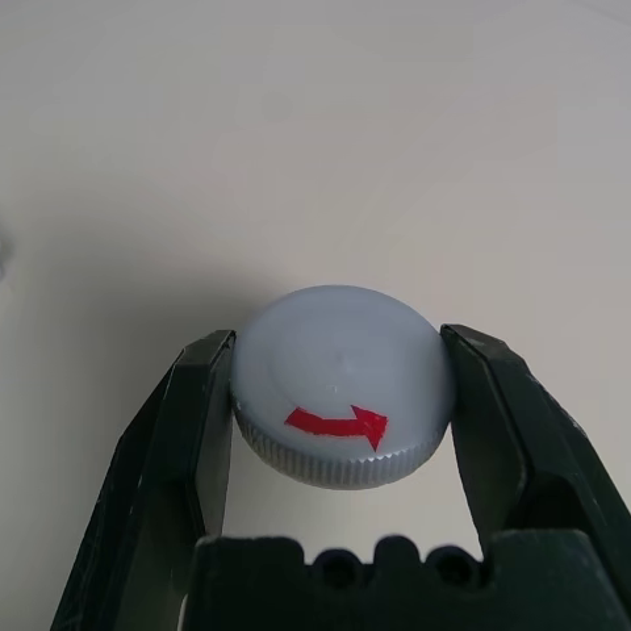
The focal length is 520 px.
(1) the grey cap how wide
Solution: roughly 0.050 m
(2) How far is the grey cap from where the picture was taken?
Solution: roughly 0.108 m
